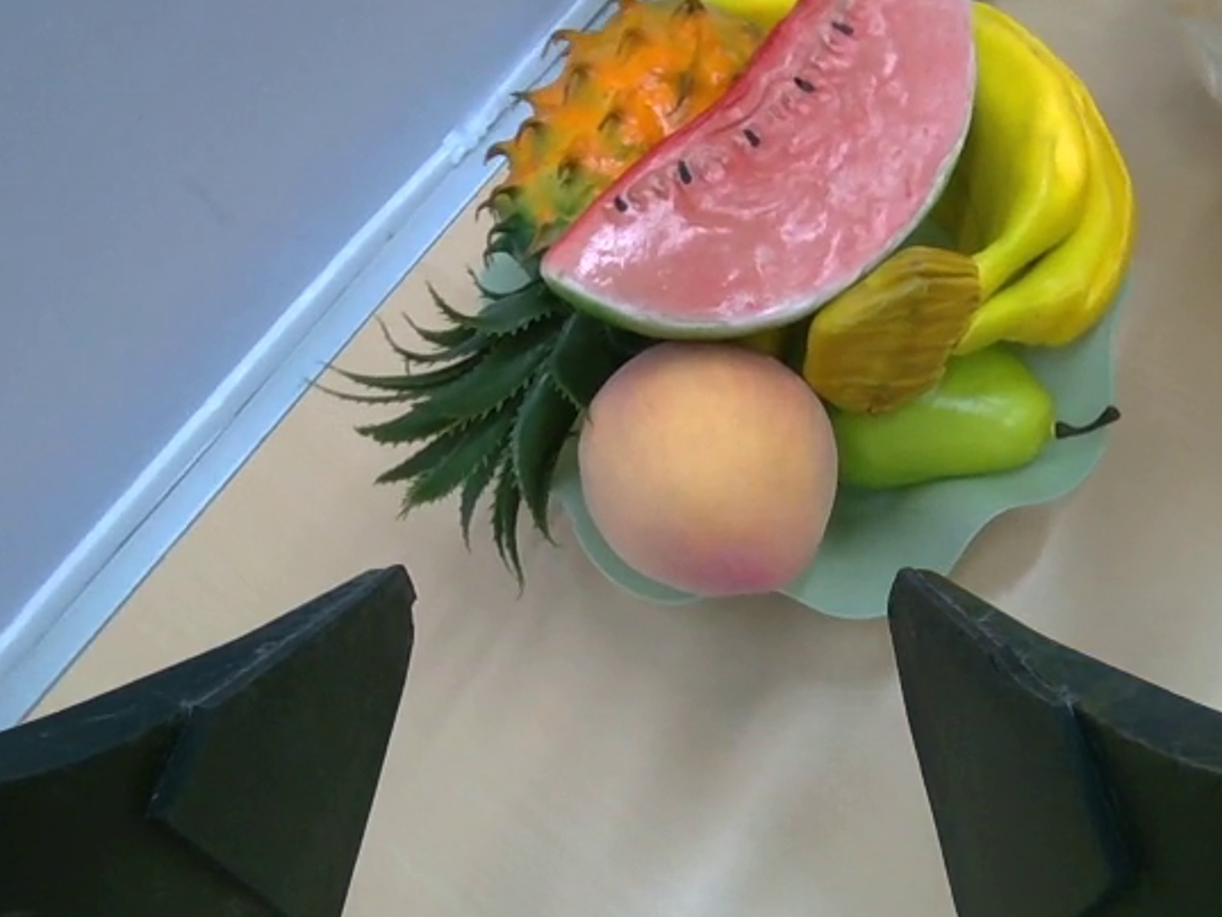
[request] Is a leftward move in the image the correct choice for getting from the green pear-like fruit located at column 984, row 419 to the peach?
[reply] yes
[request] Compared with the green pear-like fruit located at column 984, row 419, which side edge of the frame is the peach farther from, left or right?
[reply] right
